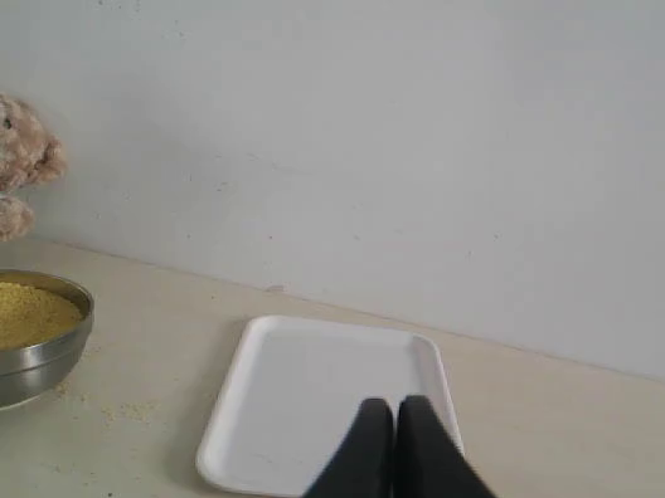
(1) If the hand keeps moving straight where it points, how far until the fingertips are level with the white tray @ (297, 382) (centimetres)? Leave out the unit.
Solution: 38.4
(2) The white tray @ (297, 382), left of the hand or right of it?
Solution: left
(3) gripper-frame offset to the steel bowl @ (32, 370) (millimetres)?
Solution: 250 to the left, 140 down, 284 forward
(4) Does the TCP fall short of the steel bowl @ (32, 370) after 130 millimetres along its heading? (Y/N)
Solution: Y
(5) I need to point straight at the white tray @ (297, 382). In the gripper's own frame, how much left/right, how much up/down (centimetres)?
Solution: 8.7 to the left, 21.1 down
